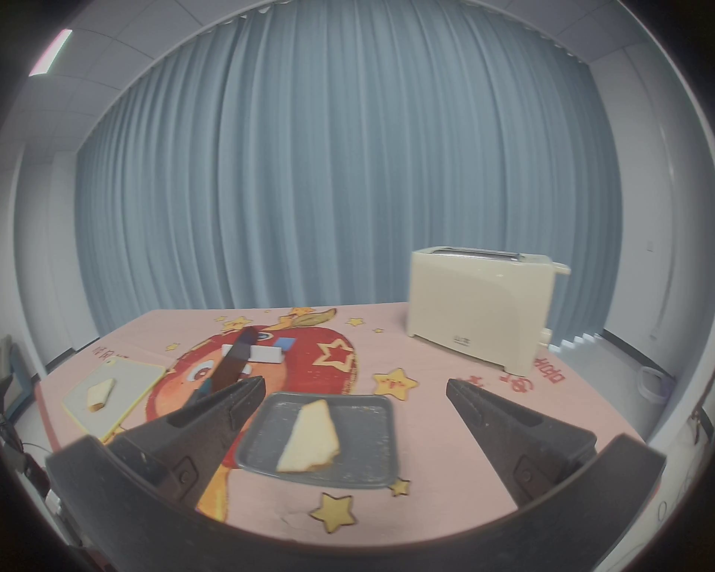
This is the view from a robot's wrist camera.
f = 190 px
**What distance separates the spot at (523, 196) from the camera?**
approx. 82.9 centimeters

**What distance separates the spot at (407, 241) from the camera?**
approx. 94.5 centimeters

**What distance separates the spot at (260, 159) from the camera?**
approx. 83.6 centimeters

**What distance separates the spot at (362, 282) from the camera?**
approx. 101.6 centimeters

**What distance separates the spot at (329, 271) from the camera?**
approx. 100.3 centimeters

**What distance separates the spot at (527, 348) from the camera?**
approx. 20.4 centimeters

